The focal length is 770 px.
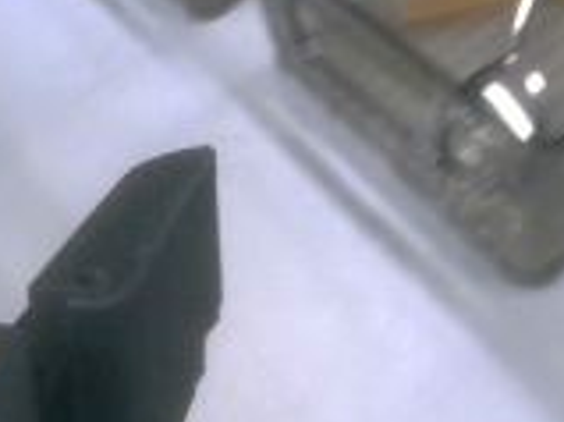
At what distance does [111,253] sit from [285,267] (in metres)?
0.192

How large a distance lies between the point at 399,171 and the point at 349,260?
3.8 centimetres

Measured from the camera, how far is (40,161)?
12.53 inches

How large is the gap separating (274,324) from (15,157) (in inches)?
5.35

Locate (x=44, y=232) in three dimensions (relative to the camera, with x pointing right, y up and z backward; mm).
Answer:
(-87, -7, -298)

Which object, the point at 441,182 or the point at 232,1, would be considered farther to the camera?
the point at 232,1

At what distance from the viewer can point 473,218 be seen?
0.241 meters

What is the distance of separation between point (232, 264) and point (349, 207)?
0.149 ft

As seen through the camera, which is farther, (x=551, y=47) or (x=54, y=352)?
(x=551, y=47)

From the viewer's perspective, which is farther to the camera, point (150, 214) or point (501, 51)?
point (501, 51)

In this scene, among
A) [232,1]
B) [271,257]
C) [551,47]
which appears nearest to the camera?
[271,257]

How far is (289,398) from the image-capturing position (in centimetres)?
24.2

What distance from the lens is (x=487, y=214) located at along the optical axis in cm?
23.0

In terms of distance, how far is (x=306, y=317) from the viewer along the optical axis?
0.839 feet

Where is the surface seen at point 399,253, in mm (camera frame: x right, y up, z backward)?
(40, -14, -261)

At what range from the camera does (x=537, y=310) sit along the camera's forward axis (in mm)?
239

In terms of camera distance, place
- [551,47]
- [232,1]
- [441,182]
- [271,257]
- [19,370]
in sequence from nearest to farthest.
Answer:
[19,370] → [441,182] → [271,257] → [551,47] → [232,1]

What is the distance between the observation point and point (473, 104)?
193mm

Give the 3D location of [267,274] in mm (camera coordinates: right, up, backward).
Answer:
(-4, -21, -268)

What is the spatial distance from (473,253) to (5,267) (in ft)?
0.550

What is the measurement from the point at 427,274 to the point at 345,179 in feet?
0.164

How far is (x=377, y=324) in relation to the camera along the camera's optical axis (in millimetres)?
249

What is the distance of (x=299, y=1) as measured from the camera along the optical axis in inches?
10.05
